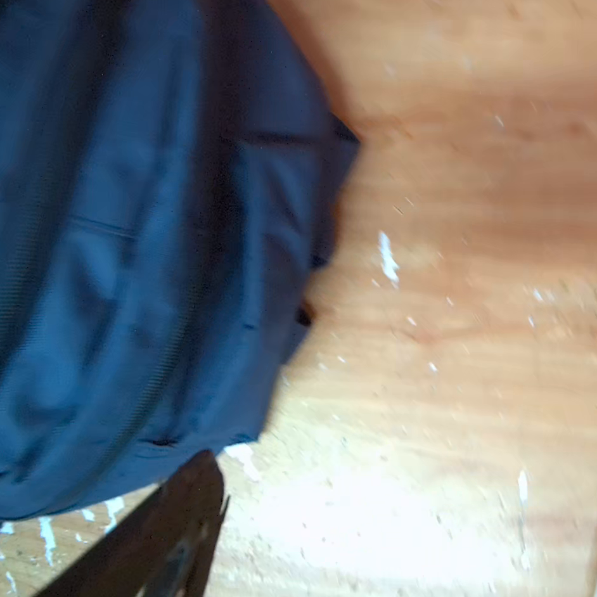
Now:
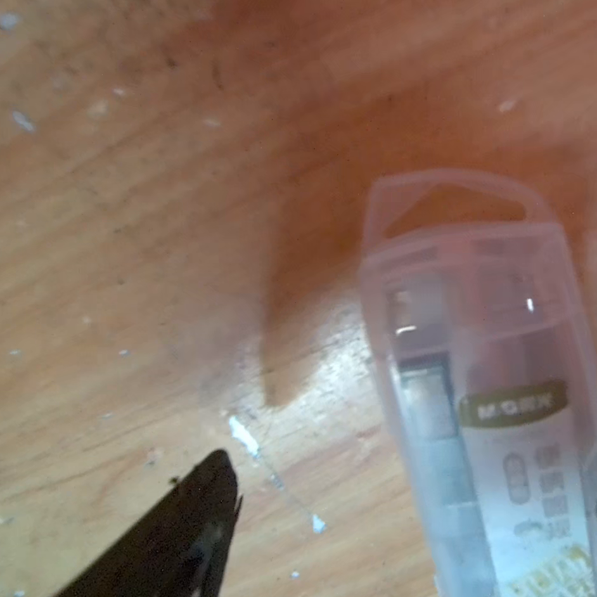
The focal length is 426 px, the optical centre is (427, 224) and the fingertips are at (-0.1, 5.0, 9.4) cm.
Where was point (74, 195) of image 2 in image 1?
[529, 350]
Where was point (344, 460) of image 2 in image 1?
[560, 531]
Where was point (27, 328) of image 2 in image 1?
[471, 382]
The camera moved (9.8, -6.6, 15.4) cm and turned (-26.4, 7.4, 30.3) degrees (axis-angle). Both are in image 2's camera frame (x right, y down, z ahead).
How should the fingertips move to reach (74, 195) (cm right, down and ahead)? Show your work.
Match in image 1: (529, 350)
Lens distortion: small
Without the rotation = (529, 350) rotated by (26.4, -7.4, -30.3) degrees = (471, 105)
Shift in x = 471 − 74 = 397 px
Pixels from centre = 471 − 427 = 44 px
Depth = (focal length × move right − pixels from centre × move ahead) / shift = (426 × 9.8 − 44 × 15.4) / 397 = (4174.8 − 677.6) / 397 = 3497.2 / 397 = 8.8 cm
Right of the camera = (x − centre x) × depth / focal length = (74 − 427) × 8.8 / 426 = -7.3 cm
Down from the camera = (y − centre y) × depth / focal length = (195 − 224) × 8.8 / 426 = -0.6 cm
From the fingertips = (right, down, depth) − fingertips = (-7.3, -0.6, 8.8) − (-0.1, 5.0, 9.4) = (-7.2, -5.6, -0.6) cm
Would the fingertips close on that exact spot? no
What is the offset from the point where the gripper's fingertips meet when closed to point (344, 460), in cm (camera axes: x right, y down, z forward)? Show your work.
Match in image 1: (560, 531)
Lens distortion: small
Without the rotation = (560, 531) rotated by (26.4, -7.4, -30.3) degrees = (553, 224)
Shift in y = 224 − 460 = -236 px
Pixels from centre = 224 − 224 = 0 px
Depth = (focal length × move down − pixels from centre × move ahead) / shift = (426 × (-6.6) − 0 × 15.4) / (-236) = (-2811.6 − 0) / (-236) = -2811.6 / (-236) = 11.9 cm
Right of the camera ≈ -2.3 cm
Down from the camera ≈ 6.2 cm
From the fingertips = (right, down, depth) − fingertips = (-2.3, 6.2, 11.9) − (-0.1, 5.0, 9.4) = (-2.2, 1.2, 2.5) cm
Would the fingertips close on that exact spot? no
